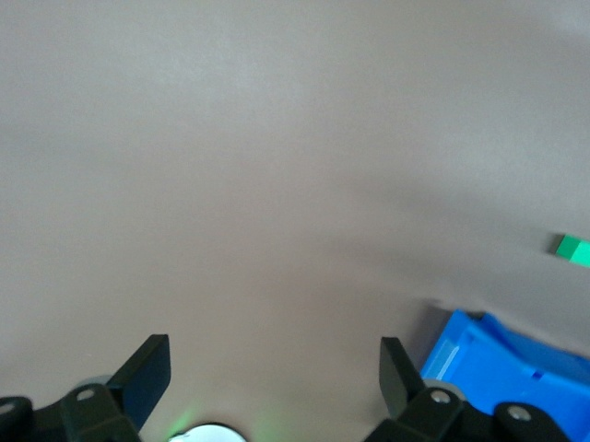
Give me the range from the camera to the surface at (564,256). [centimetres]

56 cm

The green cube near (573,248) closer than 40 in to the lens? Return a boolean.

True

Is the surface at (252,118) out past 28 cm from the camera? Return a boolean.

True

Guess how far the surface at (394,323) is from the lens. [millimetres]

620 mm

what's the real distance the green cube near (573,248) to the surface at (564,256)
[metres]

0.02 m

